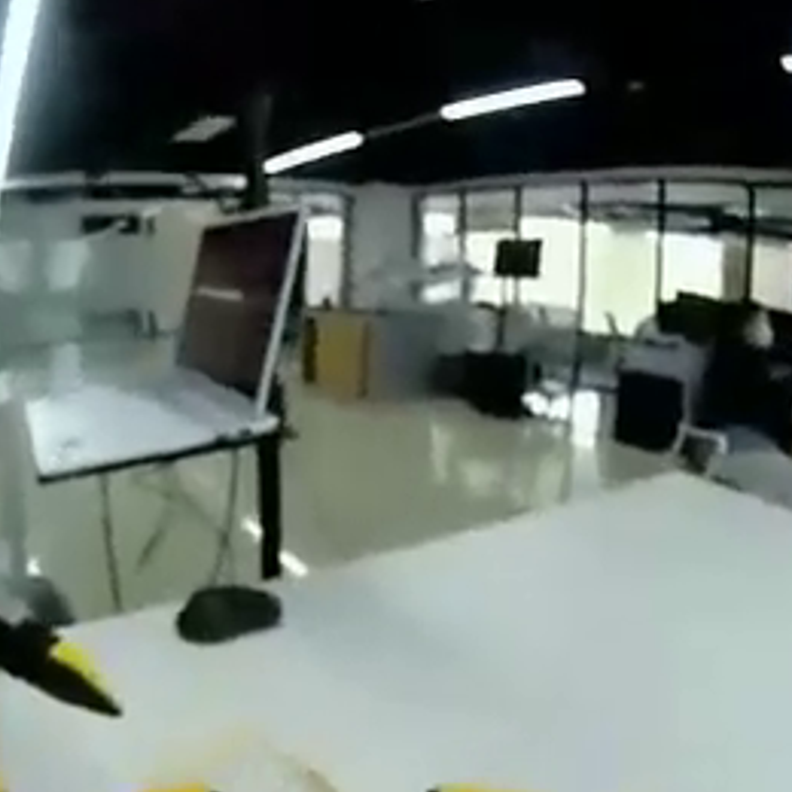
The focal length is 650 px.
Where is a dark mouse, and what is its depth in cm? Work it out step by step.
Location: (229, 610)
Opposite edges: (181, 615), (278, 615)
Apparent span = 278 - 181 = 97 px
Physical span ~ 8.9 cm
Distance = focal length * physical span / apparent span = 650 * 8.9 / 97 = 59.6 cm
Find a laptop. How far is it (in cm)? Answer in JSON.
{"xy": [95, 427], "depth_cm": 73.4}
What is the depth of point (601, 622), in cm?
59.0
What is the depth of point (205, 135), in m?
4.785
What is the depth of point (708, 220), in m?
4.362
